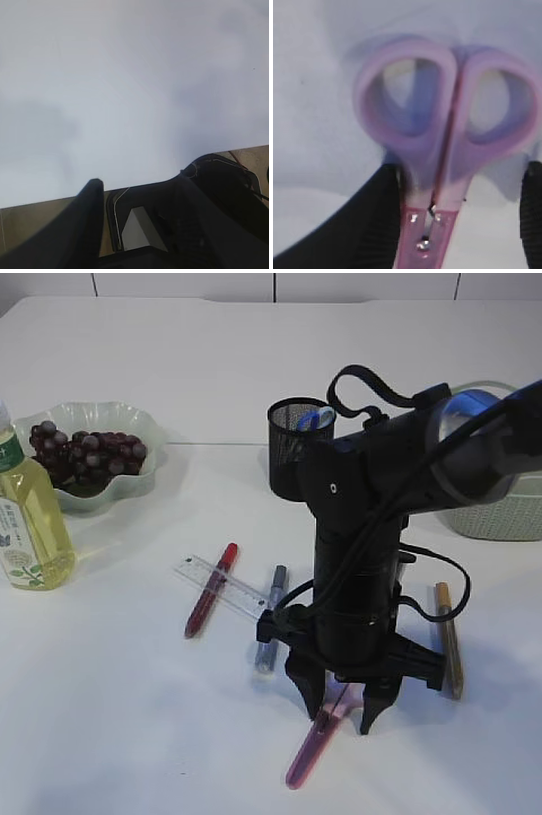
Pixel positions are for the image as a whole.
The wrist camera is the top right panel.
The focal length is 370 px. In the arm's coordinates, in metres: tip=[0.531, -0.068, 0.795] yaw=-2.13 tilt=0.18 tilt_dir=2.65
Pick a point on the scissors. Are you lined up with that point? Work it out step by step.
Scissors: pixel (449, 118)
Where the gripper would land: (458, 173)
Error right in the picture ≈ -0.002 m
Error up in the picture ≈ 0.024 m
Picture right, in the arm's axes = (cos(yaw), sin(yaw)) = (cos(-2.13), sin(-2.13)) = (-0.531, -0.848)
Picture up, in the arm's axes = (-sin(yaw), cos(yaw)) = (0.848, -0.531)
Move = error right × picture right + error up × picture up = -0.002 × (-0.531, -0.848) + 0.024 × (0.848, -0.531) = (0.021, -0.011) m
Target = tip + move = (0.531, -0.068) + (0.021, -0.011) = (0.552, -0.079) m
Length of the move = √(0.021² + (-0.011)²) = 0.024 m
Lined up (within 0.02 m)? 0.024 ≥ 0.02, so no
